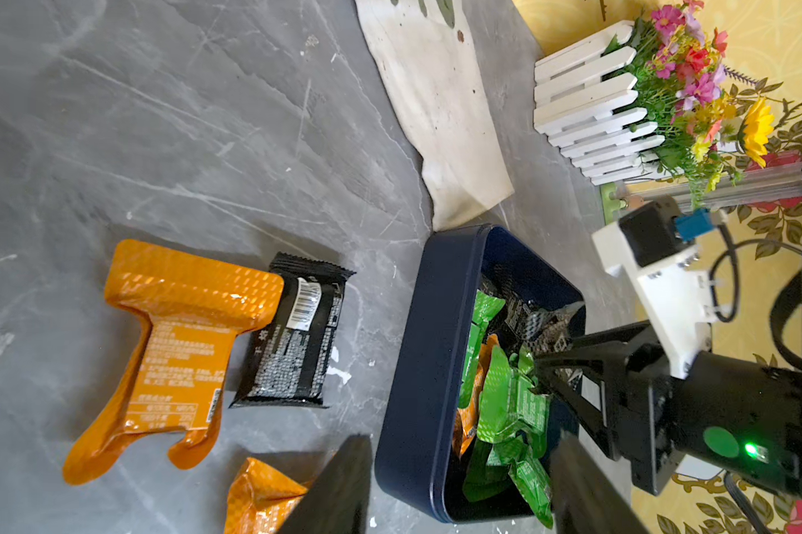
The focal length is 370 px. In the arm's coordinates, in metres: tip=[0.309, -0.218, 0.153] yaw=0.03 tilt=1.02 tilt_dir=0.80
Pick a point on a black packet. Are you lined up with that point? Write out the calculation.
Black packet: pixel (283, 374)
Where the gripper would land if lowered straight down: (243, 388)
Error right in the picture ≈ 0.018 m
Error up in the picture ≈ 0.003 m
Picture right, in the arm's axes = (cos(yaw), sin(yaw)) = (cos(0.03), sin(0.03)) = (1.000, 0.030)
Picture up, in the arm's axes = (-sin(yaw), cos(yaw)) = (-0.030, 1.000)
Move = error right × picture right + error up × picture up = 0.018 × (1.000, 0.030) + 0.003 × (-0.030, 1.000) = (0.018, 0.004) m
New position = tip + move = (0.309, -0.218) + (0.018, 0.004) = (0.327, -0.214) m
Length of the move = √(0.018² + 0.004²) = 0.018 m
Lined up (within 0.02 m)? 0.018 < 0.02, so yes
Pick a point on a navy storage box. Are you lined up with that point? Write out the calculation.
Navy storage box: pixel (417, 467)
Where the gripper would land if lowered straight down: (243, 388)
Error right in the picture ≈ 0.092 m
Error up in the picture ≈ -0.053 m
Picture right, in the arm's axes = (cos(yaw), sin(yaw)) = (cos(0.03), sin(0.03)) = (1.000, 0.030)
Picture up, in the arm's axes = (-sin(yaw), cos(yaw)) = (-0.030, 1.000)
Move = error right × picture right + error up × picture up = 0.092 × (1.000, 0.030) + (-0.053) × (-0.030, 1.000) = (0.094, -0.050) m
New position = tip + move = (0.309, -0.218) + (0.094, -0.050) = (0.403, -0.268) m
Length of the move = √(0.094² + (-0.050)²) = 0.106 m
Lined up (within 0.02 m)? 0.106 ≥ 0.02, so no
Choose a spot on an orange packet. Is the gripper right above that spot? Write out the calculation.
Orange packet: pixel (484, 360)
Where the gripper would land if lowered straight down: (243, 388)
Error right in the picture ≈ 0.186 m
Error up in the picture ≈ -0.004 m
Picture right, in the arm's axes = (cos(yaw), sin(yaw)) = (cos(0.03), sin(0.03)) = (1.000, 0.030)
Picture up, in the arm's axes = (-sin(yaw), cos(yaw)) = (-0.030, 1.000)
Move = error right × picture right + error up × picture up = 0.186 × (1.000, 0.030) + (-0.004) × (-0.030, 1.000) = (0.186, 0.002) m
New position = tip + move = (0.309, -0.218) + (0.186, 0.002) = (0.495, -0.216) m
Length of the move = √(0.186² + 0.002²) = 0.186 m
Lined up (within 0.02 m)? 0.186 ≥ 0.02, so no
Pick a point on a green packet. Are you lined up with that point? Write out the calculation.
Green packet: pixel (488, 305)
Where the gripper would land if lowered straight down: (243, 388)
Error right in the picture ≈ 0.171 m
Error up in the picture ≈ 0.039 m
Picture right, in the arm's axes = (cos(yaw), sin(yaw)) = (cos(0.03), sin(0.03)) = (1.000, 0.030)
Picture up, in the arm's axes = (-sin(yaw), cos(yaw)) = (-0.030, 1.000)
Move = error right × picture right + error up × picture up = 0.171 × (1.000, 0.030) + 0.039 × (-0.030, 1.000) = (0.170, 0.044) m
New position = tip + move = (0.309, -0.218) + (0.170, 0.044) = (0.479, -0.174) m
Length of the move = √(0.170² + 0.044²) = 0.176 m
Lined up (within 0.02 m)? 0.176 ≥ 0.02, so no
